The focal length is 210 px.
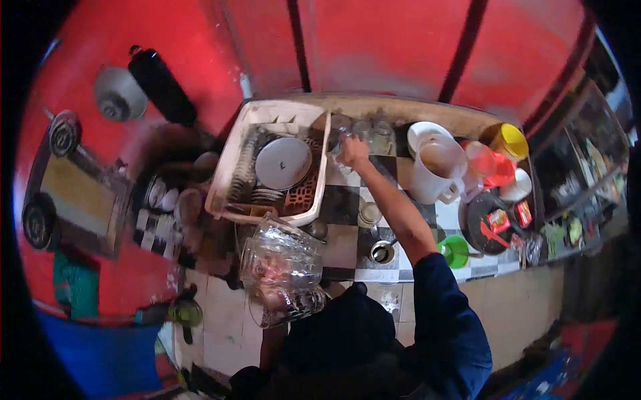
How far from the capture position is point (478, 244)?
56.1cm

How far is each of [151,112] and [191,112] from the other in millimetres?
312

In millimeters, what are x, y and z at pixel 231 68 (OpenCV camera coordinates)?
(-347, -447, 574)

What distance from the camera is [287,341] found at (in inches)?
16.86

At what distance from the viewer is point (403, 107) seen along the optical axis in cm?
69.2

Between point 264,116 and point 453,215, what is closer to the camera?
point 453,215

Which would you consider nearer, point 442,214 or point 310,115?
point 442,214

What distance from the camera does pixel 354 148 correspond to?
1.767 ft

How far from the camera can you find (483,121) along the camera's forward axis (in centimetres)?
64.8

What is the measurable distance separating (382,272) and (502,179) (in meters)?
0.558

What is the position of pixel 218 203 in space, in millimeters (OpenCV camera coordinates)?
(-341, 30, 572)

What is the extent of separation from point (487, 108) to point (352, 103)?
0.632 m

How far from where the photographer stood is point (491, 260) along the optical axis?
53.9 centimetres

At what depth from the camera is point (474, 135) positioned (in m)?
0.714

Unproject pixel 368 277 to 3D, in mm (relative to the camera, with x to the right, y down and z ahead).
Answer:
(120, 262, 594)

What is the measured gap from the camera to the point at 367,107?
724mm

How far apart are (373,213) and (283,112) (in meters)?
0.503

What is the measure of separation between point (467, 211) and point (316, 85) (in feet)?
2.574

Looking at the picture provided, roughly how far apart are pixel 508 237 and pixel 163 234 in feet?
5.429

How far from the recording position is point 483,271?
1.787 feet
